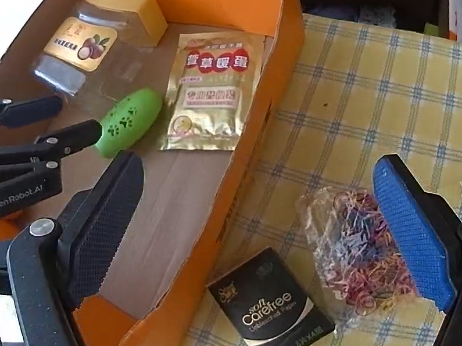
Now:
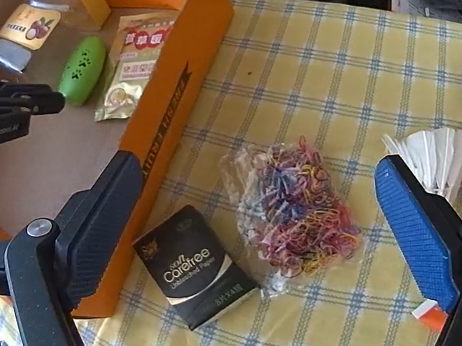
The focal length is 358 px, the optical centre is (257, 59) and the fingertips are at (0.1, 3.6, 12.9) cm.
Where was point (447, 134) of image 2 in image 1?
out of view
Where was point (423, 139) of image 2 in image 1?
out of view
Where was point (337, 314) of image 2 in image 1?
out of view
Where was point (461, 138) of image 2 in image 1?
out of view
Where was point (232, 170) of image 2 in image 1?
[312, 210]
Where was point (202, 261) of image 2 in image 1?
[283, 305]
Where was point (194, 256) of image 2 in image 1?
[275, 300]
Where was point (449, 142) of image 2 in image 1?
out of view
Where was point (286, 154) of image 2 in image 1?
[369, 196]
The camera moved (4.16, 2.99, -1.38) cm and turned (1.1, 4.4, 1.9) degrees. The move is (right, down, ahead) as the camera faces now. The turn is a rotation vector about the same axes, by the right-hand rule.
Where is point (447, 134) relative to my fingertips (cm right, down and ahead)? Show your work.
Match in image 1: out of view, so can't triangulate
Estimated depth ~ 18.3 cm
Right of the camera ~ 10.9 cm
Down from the camera ~ 4.3 cm
Offset = (right, down, depth) - fingertips = (10.9, 4.3, 18.3) - (0.1, 3.6, 12.9) = (10.8, 0.7, 5.4) cm
Between the fingers? no
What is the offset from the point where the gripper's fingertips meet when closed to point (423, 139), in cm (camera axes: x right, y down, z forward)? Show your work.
Match in image 1: out of view, so can't triangulate
Estimated depth ~ 18.9 cm
Right of the camera ~ 9.7 cm
Down from the camera ~ 4.6 cm
Offset = (right, down, depth) - fingertips = (9.7, 4.6, 18.9) - (0.1, 3.6, 12.9) = (9.6, 1.0, 6.0) cm
Between the fingers? no
